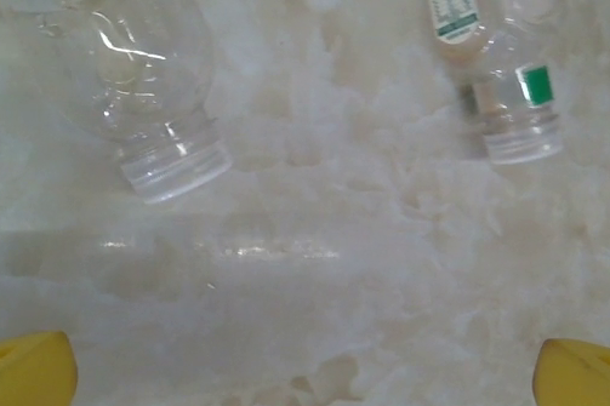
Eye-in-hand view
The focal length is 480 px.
To crop this photo so the white cap at (177, 171) is cut out but the slimmer green-marked bottle at (505, 73) stays in, which side should be trimmed: left or right?
(a) left
(b) right
a
If the robot's rightward approach in the camera view was meant to end in line with the slimmer green-marked bottle at (505, 73), which error did it make, stopped short or overshot?
(a) overshot
(b) stopped short
b
Suppose the photo fades out column by column, beginning on the right. Is the white cap at (177, 171) gone before the middle of the picture?
(a) no
(b) yes
a
